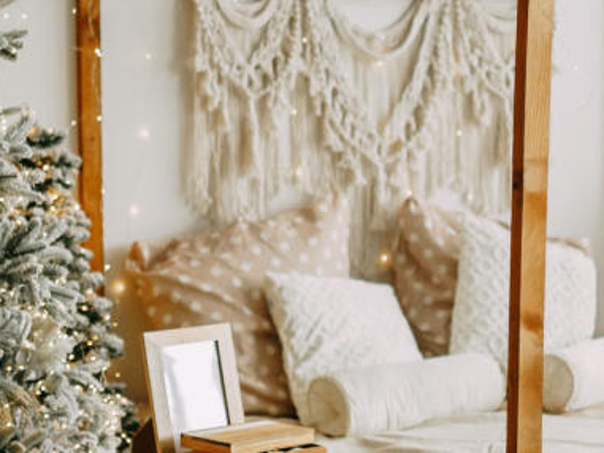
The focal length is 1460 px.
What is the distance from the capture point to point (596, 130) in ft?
16.0

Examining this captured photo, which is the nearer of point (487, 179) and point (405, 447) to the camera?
point (405, 447)

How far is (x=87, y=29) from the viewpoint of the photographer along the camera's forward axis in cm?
415

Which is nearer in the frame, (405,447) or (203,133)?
(405,447)

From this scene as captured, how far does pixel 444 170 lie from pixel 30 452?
1.89 metres

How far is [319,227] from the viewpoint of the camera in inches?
172

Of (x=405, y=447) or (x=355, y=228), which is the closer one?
(x=405, y=447)

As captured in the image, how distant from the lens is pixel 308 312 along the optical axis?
410 centimetres

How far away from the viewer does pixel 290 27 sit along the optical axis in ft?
14.4

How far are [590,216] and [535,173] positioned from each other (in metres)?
2.43

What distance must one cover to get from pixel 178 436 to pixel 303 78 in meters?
1.68

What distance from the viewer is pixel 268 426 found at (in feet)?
9.81

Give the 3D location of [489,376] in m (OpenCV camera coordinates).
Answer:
(0.52, 0.41, 4.06)

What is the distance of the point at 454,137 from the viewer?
462cm

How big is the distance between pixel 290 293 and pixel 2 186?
1155 millimetres

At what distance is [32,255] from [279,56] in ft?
4.49

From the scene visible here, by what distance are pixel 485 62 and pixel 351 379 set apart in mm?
1264

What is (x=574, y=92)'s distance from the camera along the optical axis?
191 inches

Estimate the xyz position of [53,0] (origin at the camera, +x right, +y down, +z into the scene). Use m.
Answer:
(-0.69, -0.63, 4.13)

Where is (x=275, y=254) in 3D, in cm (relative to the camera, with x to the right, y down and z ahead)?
(-7, 8, 428)

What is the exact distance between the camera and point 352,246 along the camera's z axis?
15.0 ft
